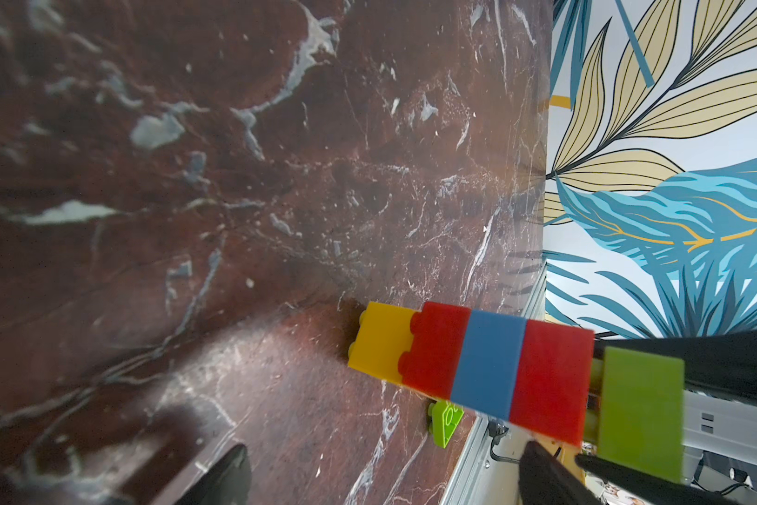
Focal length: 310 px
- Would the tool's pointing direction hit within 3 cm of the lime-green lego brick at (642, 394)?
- nope
